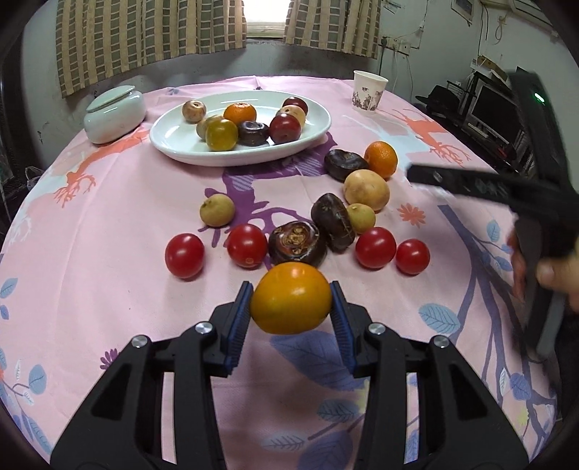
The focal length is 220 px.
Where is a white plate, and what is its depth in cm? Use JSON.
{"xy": [174, 136], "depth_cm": 27.1}
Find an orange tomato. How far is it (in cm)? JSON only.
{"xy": [291, 298], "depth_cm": 9.5}
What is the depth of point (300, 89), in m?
0.444
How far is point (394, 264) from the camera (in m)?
0.168
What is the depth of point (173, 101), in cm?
37.9
